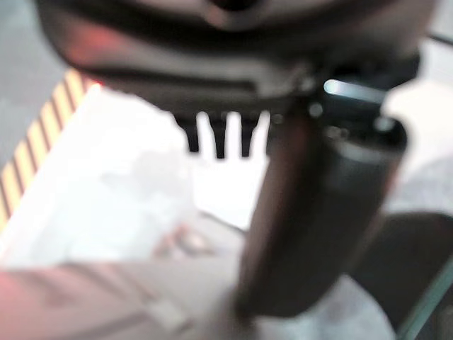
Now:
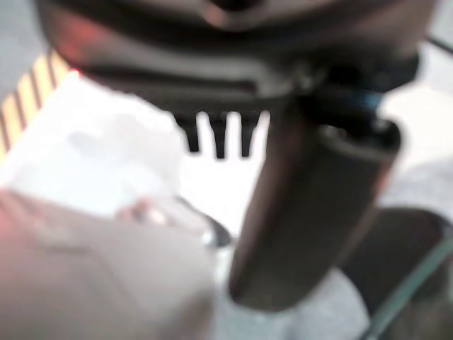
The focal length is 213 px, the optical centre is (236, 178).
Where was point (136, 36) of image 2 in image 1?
on the gripper
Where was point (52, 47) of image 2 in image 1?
on the gripper
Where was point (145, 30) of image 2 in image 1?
on the gripper
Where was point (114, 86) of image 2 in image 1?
on the gripper
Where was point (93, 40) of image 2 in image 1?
on the gripper
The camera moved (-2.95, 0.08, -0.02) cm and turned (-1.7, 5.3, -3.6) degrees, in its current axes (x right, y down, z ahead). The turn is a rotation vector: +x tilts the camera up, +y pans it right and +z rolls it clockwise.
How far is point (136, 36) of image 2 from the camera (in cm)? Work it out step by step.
Match in image 1: it moves with the camera, so can't triangulate
Depth by eye ≈ 4.0 cm
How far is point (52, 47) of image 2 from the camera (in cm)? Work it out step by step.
Match in image 1: it moves with the camera, so can't triangulate
Depth by eye ≈ 4.3 cm
